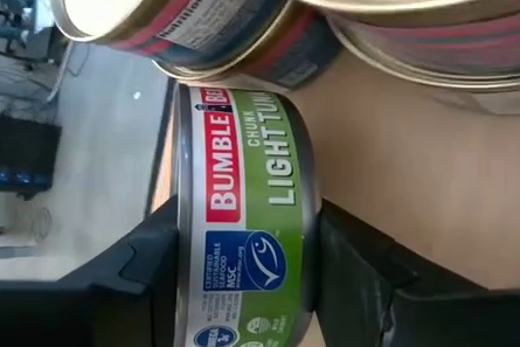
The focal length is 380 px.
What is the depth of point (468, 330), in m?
0.046
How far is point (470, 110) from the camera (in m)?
0.109
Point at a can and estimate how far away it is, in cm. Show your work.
Location: (248, 194)
Opposite edges: (178, 219), (314, 220)
Apparent size = sqrt((314 - 178)^2 + (220 - 219)^2) = 136 px
Real size ≈ 3.2 cm
Distance from the camera = focal length * real size / apparent size = 380 * 3.2 / 136 = 8.9 cm
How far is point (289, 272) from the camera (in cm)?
8.5
